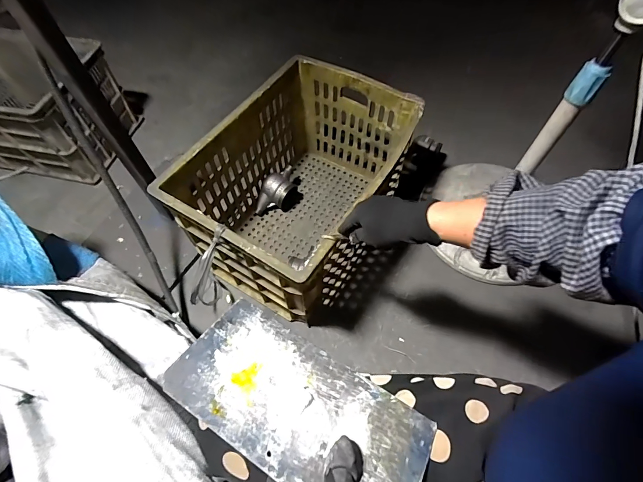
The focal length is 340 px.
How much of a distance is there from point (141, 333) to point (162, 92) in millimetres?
968

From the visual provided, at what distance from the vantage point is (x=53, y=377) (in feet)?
1.46

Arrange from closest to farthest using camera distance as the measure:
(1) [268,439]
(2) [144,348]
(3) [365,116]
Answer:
(1) [268,439], (2) [144,348], (3) [365,116]

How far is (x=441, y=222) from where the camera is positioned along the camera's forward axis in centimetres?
40.1

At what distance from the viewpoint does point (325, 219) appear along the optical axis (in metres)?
0.96

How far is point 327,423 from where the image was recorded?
305 mm

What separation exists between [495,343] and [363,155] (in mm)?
598

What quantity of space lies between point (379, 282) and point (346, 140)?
417 millimetres

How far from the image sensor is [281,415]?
0.995ft

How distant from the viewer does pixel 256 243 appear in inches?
36.17

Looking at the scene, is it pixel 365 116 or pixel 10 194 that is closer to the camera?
pixel 365 116

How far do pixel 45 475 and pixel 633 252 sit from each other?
25.34 inches

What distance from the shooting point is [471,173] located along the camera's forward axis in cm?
98.7

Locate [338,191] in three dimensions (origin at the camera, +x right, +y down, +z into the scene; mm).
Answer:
(50, -149, 1014)

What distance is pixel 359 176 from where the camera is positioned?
1.04 metres

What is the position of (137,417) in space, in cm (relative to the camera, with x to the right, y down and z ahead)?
(-23.0, 22.1, 42.3)

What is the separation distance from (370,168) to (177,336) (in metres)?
0.72

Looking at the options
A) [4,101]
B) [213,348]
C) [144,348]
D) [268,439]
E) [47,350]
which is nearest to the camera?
[268,439]

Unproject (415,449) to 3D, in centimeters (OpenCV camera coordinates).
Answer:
(8.5, 18.8, 30.5)

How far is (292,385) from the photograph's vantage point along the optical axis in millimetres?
324

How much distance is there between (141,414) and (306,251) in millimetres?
543

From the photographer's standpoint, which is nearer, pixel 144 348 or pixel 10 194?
pixel 144 348

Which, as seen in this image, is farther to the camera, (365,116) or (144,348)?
(365,116)
